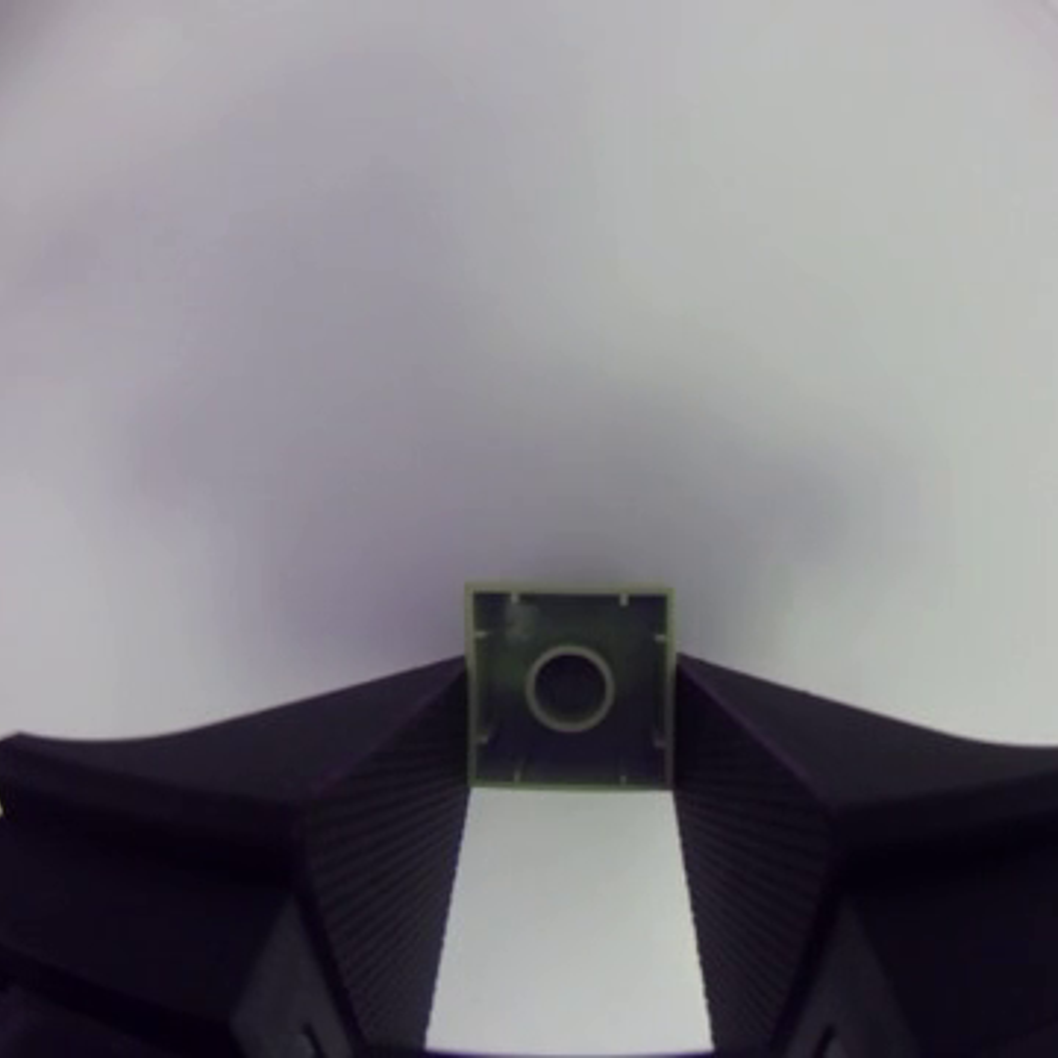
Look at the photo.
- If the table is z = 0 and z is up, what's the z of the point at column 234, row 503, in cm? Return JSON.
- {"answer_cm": 0.0}
